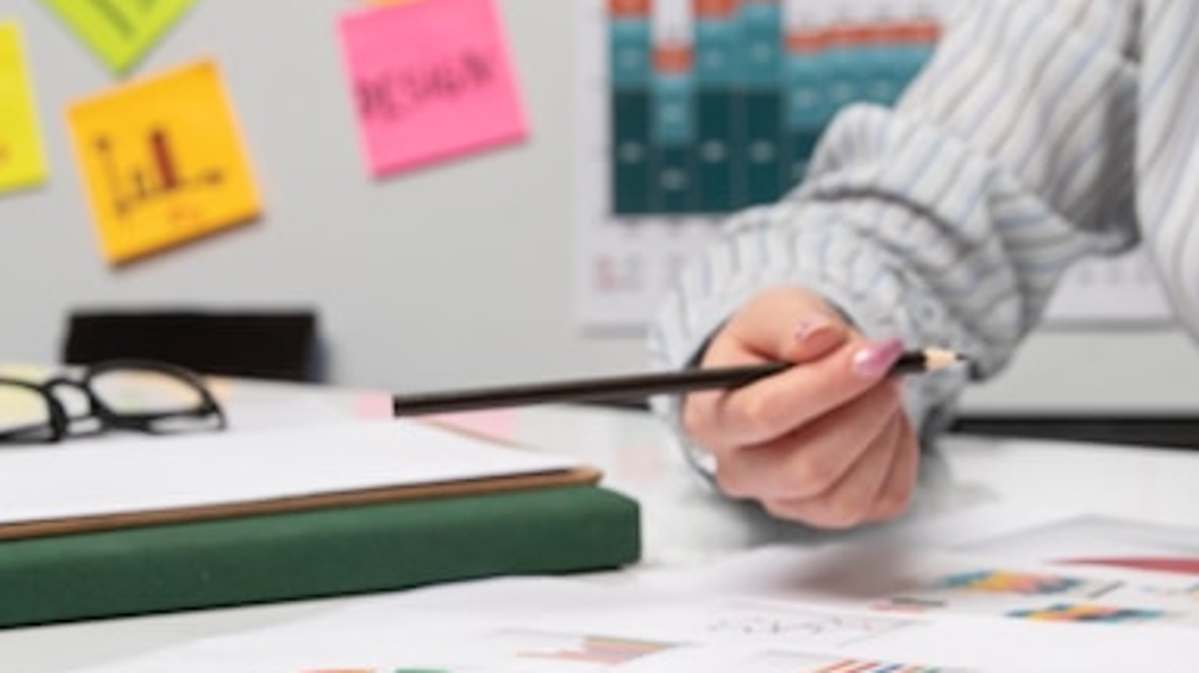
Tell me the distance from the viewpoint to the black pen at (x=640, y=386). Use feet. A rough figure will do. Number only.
4
